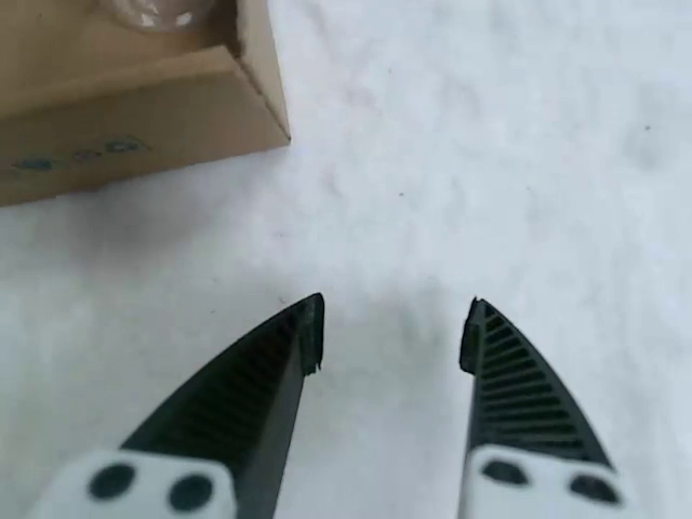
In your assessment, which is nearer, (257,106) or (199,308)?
(257,106)

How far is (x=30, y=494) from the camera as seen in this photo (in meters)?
0.168

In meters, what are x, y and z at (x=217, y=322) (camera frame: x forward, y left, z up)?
(0.173, 0.049, -0.022)

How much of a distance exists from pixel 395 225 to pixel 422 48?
0.068 metres

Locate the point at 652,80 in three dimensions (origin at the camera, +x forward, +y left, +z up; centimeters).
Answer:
(17.5, -10.7, 6.5)

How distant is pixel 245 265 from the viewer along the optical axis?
0.176 metres

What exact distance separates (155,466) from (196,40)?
156mm

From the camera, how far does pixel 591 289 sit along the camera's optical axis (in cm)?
16.8

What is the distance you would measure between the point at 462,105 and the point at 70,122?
0.414ft

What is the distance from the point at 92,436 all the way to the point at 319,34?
16.7cm

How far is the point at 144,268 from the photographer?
0.582 ft

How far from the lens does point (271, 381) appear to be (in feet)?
0.349

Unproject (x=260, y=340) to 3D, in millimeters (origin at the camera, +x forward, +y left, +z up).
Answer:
(117, 23, -19)

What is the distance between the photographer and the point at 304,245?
17.6cm

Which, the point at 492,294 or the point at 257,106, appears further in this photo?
the point at 492,294

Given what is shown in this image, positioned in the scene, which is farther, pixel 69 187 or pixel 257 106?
pixel 69 187

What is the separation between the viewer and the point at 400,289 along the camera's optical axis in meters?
0.172

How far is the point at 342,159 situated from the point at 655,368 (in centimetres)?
12.8

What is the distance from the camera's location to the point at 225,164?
0.593ft

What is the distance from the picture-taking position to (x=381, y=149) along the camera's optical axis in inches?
7.05

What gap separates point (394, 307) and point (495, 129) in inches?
2.94
